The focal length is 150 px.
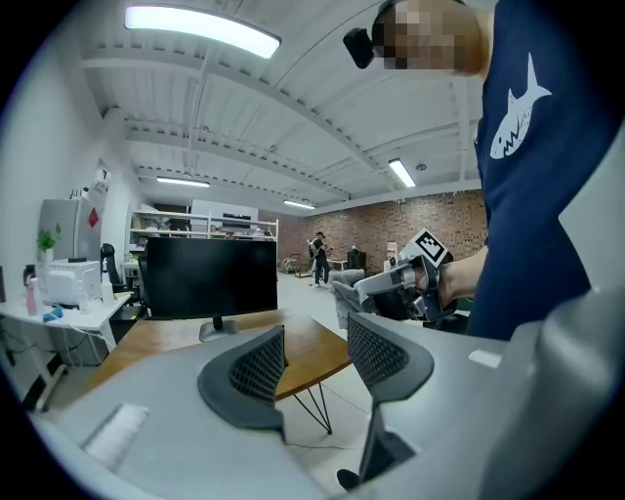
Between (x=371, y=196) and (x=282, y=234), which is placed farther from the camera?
(x=282, y=234)

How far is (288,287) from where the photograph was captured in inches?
154.72

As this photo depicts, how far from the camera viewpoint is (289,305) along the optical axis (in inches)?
108.19

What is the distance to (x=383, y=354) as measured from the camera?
63 mm

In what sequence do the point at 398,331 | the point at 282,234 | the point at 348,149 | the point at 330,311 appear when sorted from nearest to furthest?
1. the point at 398,331
2. the point at 348,149
3. the point at 330,311
4. the point at 282,234

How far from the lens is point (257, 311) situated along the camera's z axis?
0.673 meters

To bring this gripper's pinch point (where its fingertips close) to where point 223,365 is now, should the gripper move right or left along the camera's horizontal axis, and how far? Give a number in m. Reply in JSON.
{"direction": "left", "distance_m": 0.050}

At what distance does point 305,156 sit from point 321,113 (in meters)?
1.109

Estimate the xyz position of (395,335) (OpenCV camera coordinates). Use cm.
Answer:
(4.0, 4.5, 6.1)

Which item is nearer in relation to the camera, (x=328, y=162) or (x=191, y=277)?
(x=191, y=277)

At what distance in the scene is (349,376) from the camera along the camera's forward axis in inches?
41.97

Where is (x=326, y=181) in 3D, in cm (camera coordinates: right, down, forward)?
(30.6, -171.1, 374.2)

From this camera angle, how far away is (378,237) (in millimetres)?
3891

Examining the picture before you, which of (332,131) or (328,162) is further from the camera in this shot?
(328,162)

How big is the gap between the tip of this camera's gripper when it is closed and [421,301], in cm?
18.9

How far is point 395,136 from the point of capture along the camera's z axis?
1.832 meters

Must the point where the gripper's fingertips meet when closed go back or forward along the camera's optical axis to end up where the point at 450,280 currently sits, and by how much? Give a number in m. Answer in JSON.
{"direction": "forward", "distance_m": 0.075}

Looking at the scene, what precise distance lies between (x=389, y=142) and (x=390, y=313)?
2.785 meters

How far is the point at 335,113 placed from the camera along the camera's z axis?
156.1 cm

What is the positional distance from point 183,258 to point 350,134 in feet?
8.404

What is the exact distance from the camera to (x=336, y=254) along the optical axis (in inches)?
194.14

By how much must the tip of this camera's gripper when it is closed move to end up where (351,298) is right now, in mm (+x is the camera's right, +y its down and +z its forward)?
(48, 30, 108)

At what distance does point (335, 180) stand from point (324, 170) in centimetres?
57.5

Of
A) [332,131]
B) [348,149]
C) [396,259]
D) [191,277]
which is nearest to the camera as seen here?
[396,259]

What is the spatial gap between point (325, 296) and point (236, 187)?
12.507ft

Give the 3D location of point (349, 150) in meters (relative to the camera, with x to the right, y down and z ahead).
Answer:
(0.543, -1.512, 2.094)

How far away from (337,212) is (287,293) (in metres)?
3.156
